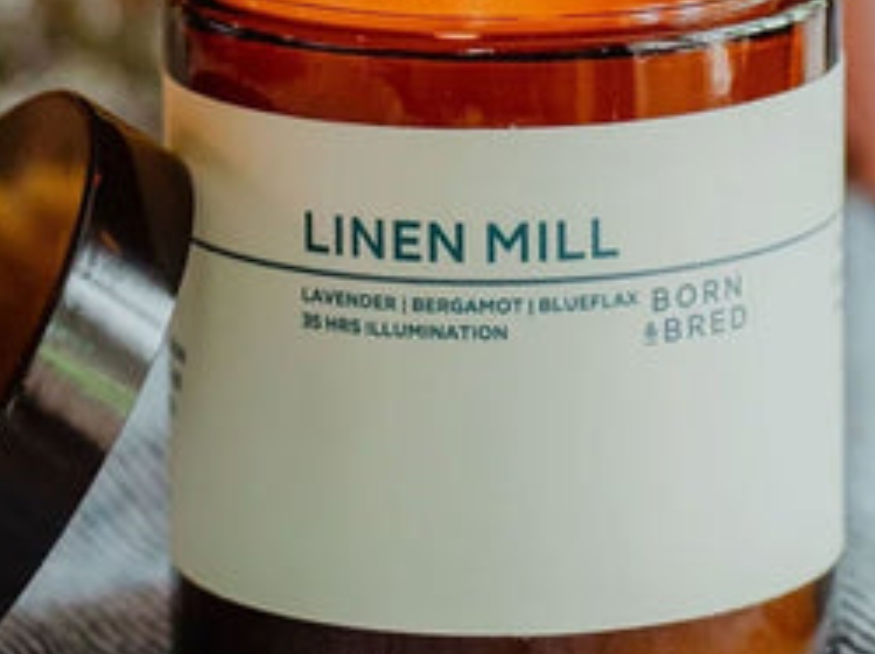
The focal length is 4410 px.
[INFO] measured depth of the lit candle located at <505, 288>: 43.5 cm
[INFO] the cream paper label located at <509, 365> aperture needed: 5.0 cm
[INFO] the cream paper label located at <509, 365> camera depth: 43.7 cm
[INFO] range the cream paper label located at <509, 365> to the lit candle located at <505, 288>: 0.8 cm
